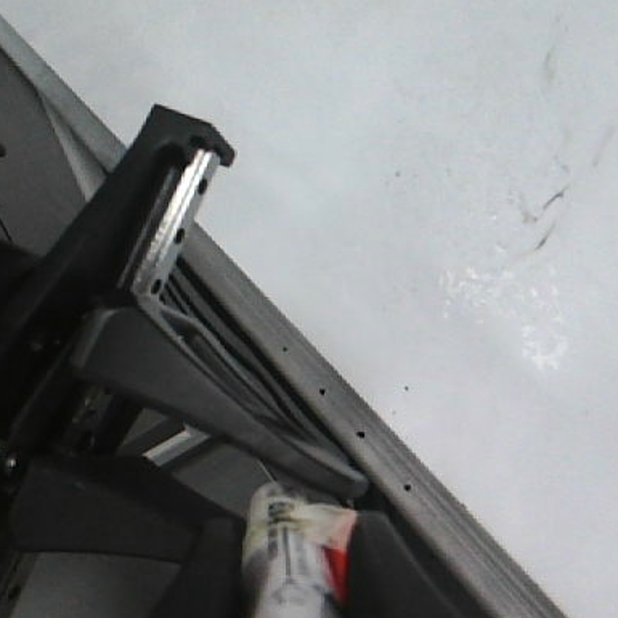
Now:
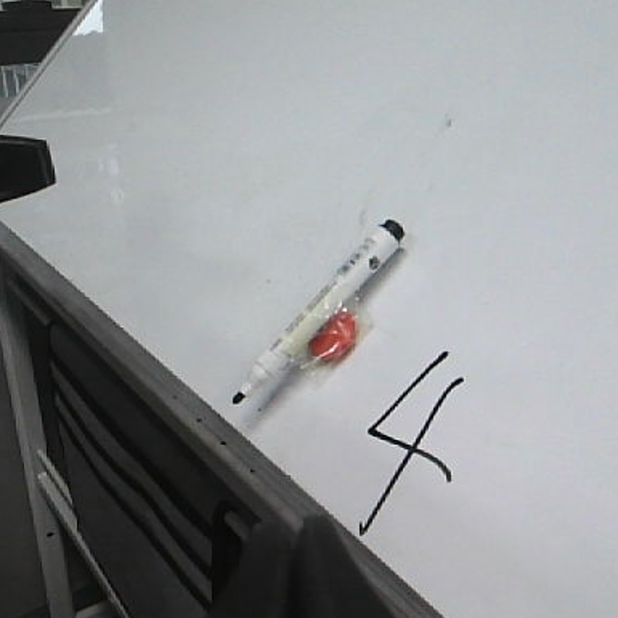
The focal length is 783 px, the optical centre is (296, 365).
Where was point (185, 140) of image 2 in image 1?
out of view
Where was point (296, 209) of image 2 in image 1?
[429, 47]
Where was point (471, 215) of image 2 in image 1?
out of view
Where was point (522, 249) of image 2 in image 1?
out of view
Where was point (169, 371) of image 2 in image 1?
[272, 305]
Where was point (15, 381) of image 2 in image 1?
hidden
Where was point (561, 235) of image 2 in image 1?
out of view
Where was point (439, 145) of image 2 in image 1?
out of view
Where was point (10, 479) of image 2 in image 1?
hidden
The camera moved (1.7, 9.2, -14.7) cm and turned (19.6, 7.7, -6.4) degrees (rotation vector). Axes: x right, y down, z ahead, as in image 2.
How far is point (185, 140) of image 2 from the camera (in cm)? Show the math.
Match in image 1: out of view, so can't triangulate
Depth: about 63.8 cm
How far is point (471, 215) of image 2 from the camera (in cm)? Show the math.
Match in image 1: out of view, so can't triangulate
Depth: about 41.0 cm
